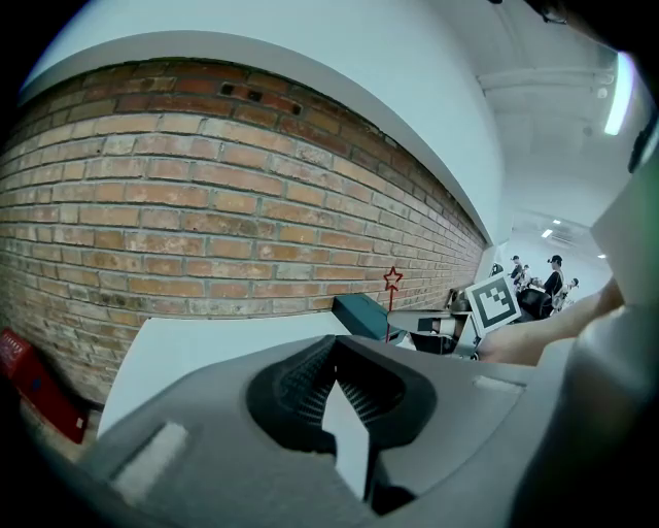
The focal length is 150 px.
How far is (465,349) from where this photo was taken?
0.152 metres

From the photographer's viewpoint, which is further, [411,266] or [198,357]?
[411,266]

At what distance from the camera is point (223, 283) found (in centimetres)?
37.7

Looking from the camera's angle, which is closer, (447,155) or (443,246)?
(447,155)

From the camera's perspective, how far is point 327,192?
17.65 inches

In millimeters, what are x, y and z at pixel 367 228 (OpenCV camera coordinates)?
(134, -126, 564)

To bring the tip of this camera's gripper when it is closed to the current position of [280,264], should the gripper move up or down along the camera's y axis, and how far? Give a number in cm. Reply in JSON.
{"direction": "up", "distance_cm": 4.6}

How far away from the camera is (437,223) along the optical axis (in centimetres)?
82.4

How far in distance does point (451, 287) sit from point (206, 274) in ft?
6.110

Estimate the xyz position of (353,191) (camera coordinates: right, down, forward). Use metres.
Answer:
(0.075, -0.237, 0.490)

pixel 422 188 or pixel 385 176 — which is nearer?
pixel 385 176

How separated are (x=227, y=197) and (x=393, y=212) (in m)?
0.595

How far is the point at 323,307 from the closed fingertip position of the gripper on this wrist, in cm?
48.0

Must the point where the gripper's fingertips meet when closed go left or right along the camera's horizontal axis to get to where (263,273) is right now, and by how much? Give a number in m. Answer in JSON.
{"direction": "left", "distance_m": 0.204}

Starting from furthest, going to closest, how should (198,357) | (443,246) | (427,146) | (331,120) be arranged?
1. (443,246)
2. (427,146)
3. (331,120)
4. (198,357)

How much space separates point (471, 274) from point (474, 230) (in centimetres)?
81.8

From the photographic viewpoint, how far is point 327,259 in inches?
20.49

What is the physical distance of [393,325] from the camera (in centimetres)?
22.7

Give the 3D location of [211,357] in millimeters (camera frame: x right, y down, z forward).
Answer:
(-278, 221, 276)

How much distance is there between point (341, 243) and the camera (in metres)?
0.528

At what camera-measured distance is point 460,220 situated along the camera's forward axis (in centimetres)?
102.4

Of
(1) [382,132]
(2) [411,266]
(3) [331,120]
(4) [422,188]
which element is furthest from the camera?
(2) [411,266]

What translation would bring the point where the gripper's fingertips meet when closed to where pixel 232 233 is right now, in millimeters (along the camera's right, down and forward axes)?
(-260, -126, 245)

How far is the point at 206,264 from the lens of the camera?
1.121 ft

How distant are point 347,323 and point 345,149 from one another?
22.48 inches

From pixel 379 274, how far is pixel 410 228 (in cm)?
27.7

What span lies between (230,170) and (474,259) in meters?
2.511
